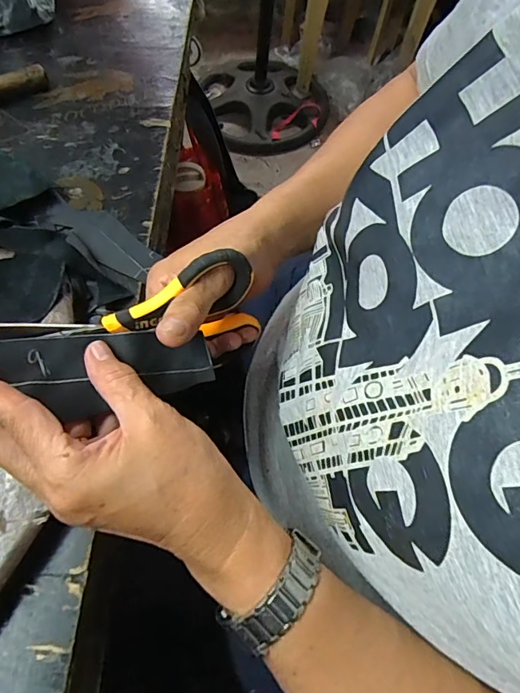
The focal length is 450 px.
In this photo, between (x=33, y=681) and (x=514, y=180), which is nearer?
(x=514, y=180)

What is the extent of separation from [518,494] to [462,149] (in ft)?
0.44

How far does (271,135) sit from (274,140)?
0.069 feet

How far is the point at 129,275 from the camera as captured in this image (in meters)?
0.35

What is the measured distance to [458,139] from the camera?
7.72 inches

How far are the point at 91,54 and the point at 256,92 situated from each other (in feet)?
3.65

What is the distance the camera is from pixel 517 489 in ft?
0.51

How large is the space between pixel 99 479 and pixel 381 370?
0.14 metres

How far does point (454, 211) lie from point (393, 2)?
1.60m

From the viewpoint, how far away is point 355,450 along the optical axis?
222mm

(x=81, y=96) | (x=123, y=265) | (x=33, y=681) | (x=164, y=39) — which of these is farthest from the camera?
(x=164, y=39)

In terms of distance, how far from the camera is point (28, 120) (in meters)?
0.42

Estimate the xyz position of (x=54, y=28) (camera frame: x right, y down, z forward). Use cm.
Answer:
(-24.5, -37.9, 48.2)

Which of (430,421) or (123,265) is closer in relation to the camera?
(430,421)

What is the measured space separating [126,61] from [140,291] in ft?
1.03

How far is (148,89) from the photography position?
450mm

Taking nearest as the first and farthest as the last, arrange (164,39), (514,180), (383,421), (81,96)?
(514,180) → (383,421) → (81,96) → (164,39)

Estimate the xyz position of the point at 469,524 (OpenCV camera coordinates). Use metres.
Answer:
(0.070, 0.059, 0.169)

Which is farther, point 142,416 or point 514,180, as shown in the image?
point 142,416

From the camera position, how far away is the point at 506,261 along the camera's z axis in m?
0.18

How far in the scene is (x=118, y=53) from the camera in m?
0.48

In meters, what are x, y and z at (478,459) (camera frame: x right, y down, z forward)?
(0.073, 0.037, 0.167)

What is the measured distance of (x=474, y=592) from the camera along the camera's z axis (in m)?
0.17
